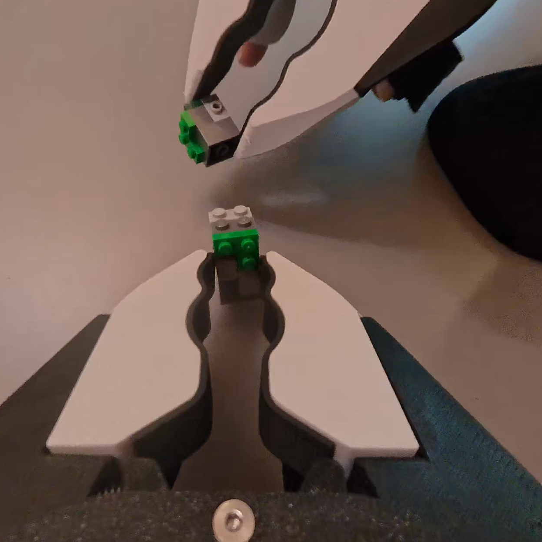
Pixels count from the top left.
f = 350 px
[request] Which of the point at (131, 119) and the point at (80, 380) is at the greater distance from the camera?
[reply] point at (131, 119)
[request] Say the depth of the point at (455, 28). I need it in millimetres. Number only.
[reply] 118
[request] From the camera, how far is the point at (301, 33), in millimetres? Number only.
[reply] 255
[request] I need to know if the point at (55, 17) is closer than 500 mm to the camera. Write 1 for yes and 0 for no.
[reply] 1
[request] How much is the distance from the point at (482, 297) to the point at (131, 119), in millimetres? Number only.
[reply] 214
[request] what depth is the point at (447, 463) at
I need it in millimetres. Number only.
[reply] 63
[request] Any idea how far the point at (301, 33) is from the point at (55, 17), in millimetres? Number only.
[reply] 167
